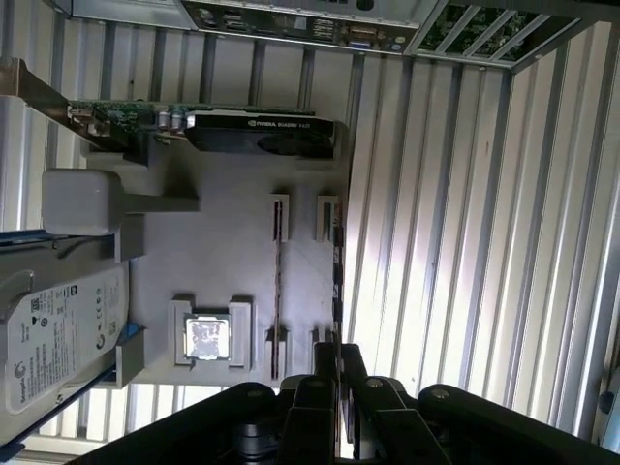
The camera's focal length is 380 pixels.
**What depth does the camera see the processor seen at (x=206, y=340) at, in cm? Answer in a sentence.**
The processor seen at (x=206, y=340) sits 29.7 cm from the camera.

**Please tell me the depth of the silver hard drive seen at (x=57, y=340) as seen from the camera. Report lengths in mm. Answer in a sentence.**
In this image, the depth of the silver hard drive seen at (x=57, y=340) is roughly 221 mm.

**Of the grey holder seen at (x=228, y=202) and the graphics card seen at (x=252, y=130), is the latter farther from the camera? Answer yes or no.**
no

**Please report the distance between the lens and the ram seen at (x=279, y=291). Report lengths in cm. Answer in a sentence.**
In this image, the depth of the ram seen at (x=279, y=291) is roughly 30.5 cm.

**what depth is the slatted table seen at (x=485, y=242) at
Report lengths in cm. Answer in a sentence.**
Looking through the camera, the slatted table seen at (x=485, y=242) is about 31.0 cm away.

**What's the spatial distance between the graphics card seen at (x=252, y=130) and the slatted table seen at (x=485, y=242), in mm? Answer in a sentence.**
The direct distance between the graphics card seen at (x=252, y=130) and the slatted table seen at (x=485, y=242) works out to 207 mm.

